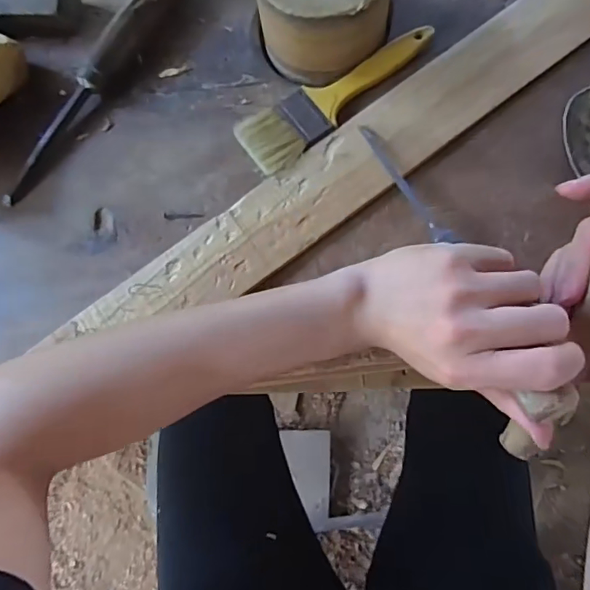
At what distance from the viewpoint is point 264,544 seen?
1.894 ft

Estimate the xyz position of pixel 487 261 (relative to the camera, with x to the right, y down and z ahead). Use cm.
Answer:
(10.8, -1.9, 27.8)

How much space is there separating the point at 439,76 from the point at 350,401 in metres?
0.816

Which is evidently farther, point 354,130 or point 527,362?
point 354,130

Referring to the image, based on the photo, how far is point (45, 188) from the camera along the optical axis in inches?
15.73

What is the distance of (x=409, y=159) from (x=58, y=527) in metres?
1.121

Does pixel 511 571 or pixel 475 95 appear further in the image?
pixel 511 571

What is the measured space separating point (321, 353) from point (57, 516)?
3.412 ft

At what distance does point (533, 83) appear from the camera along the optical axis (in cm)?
38.1

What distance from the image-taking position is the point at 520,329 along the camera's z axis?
26.1 cm

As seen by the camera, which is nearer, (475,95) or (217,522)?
(475,95)

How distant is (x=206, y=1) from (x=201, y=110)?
0.110 m

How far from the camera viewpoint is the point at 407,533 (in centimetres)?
58.9

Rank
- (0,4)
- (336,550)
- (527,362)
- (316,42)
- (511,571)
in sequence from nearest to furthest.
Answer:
(527,362) → (316,42) → (0,4) → (511,571) → (336,550)

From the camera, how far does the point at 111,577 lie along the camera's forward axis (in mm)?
1068

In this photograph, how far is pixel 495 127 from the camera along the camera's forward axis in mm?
376

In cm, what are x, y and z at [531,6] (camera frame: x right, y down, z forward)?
(19.3, -23.5, 39.3)

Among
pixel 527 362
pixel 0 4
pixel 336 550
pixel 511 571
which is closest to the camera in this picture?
pixel 527 362

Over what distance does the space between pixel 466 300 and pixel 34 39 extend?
40.4cm

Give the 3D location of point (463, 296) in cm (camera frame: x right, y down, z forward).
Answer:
(9.0, 0.0, 26.5)

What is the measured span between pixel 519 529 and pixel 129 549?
2.721 feet

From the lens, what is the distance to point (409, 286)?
287 mm

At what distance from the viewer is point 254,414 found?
632 mm
